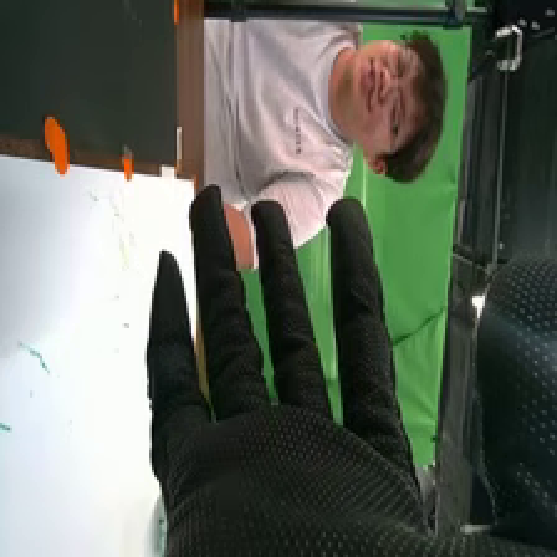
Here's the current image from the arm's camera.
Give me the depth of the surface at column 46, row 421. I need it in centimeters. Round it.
I'd say 18 centimeters.
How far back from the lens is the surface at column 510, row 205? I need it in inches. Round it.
About 97 inches.
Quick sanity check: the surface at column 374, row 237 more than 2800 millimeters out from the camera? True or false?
false
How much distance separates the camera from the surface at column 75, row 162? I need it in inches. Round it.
Roughly 8 inches.
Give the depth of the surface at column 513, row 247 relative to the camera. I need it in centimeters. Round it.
Its depth is about 243 centimeters.
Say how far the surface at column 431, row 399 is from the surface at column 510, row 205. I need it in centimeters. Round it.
It comes to 172 centimeters.
